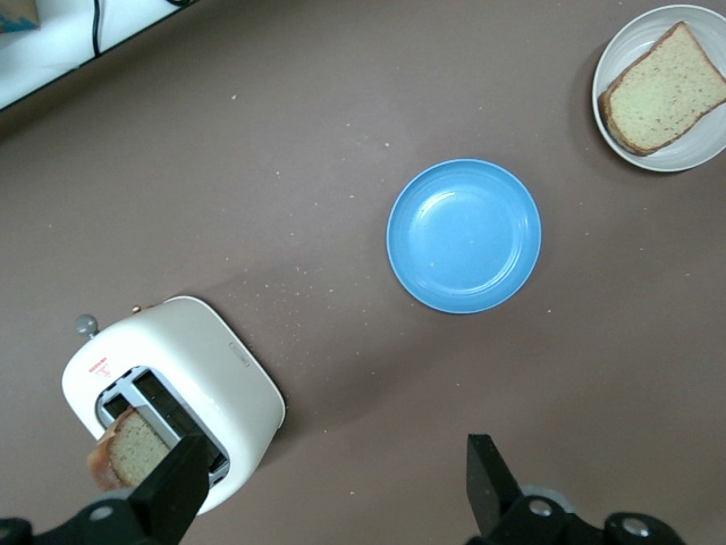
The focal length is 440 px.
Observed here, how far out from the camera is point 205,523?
643 mm

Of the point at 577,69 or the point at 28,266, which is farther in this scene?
the point at 28,266

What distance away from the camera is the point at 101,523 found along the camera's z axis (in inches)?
3.90

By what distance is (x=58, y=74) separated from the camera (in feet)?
1.807

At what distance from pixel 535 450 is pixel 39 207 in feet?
2.503

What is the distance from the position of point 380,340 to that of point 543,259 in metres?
0.246

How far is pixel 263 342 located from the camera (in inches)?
23.97

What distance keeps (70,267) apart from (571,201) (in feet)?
2.238

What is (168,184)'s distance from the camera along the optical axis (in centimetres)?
58.2

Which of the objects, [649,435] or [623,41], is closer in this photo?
[623,41]

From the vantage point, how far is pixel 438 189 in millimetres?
568

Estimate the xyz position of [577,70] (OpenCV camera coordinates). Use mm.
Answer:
(271, -265, 559)

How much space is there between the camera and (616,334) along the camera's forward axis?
1.967 feet

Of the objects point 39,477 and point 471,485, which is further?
point 39,477

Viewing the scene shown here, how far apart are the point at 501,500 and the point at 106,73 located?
667 mm

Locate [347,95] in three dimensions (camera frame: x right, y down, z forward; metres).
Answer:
(-0.025, -0.234, 0.565)

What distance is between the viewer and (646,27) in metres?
0.542
